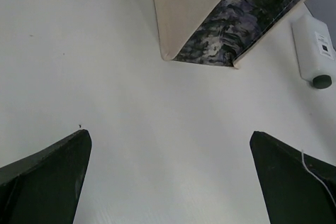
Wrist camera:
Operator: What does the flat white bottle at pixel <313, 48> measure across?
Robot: roughly 3.3 inches
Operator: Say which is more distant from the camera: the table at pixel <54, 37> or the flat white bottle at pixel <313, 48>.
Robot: the flat white bottle
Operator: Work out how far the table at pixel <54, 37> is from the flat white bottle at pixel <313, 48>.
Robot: roughly 19.6 inches
